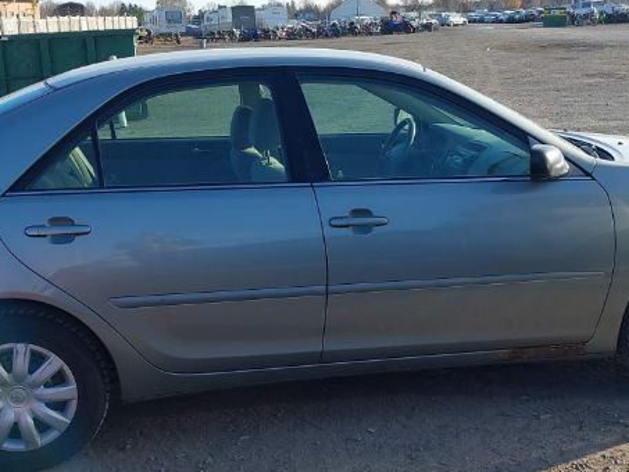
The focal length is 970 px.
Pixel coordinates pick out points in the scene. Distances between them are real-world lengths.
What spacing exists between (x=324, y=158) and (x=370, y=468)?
4.41 ft

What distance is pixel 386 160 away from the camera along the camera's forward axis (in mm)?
4409

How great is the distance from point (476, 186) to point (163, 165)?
1.39m

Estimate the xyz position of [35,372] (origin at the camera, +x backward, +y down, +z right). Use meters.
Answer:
(-3.98, 0.57, -1.15)

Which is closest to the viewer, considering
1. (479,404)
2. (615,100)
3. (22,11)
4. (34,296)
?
(34,296)

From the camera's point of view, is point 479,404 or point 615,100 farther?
point 615,100

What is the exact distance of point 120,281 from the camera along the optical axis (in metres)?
3.97

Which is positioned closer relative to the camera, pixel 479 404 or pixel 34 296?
pixel 34 296

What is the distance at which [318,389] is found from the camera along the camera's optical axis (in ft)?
15.9

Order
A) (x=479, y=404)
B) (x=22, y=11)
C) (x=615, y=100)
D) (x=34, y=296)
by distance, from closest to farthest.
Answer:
(x=34, y=296) → (x=479, y=404) → (x=615, y=100) → (x=22, y=11)

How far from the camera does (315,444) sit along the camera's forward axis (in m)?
4.28

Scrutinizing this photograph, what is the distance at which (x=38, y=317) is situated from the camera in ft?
13.0

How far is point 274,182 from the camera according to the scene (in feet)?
13.8

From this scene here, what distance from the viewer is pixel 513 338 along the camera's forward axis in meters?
4.44

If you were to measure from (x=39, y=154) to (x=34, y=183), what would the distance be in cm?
13

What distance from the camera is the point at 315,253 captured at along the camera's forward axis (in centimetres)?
412

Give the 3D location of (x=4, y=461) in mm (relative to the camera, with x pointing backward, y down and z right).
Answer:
(-4032, 946, -1299)

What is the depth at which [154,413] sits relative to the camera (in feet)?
15.3

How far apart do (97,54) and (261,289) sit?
613 inches

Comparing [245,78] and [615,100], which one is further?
[615,100]

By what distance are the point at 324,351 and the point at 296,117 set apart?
1050mm

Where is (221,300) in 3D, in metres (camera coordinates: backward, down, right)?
(-4.07, 0.27, -0.39)

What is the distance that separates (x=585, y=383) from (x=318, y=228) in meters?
1.72
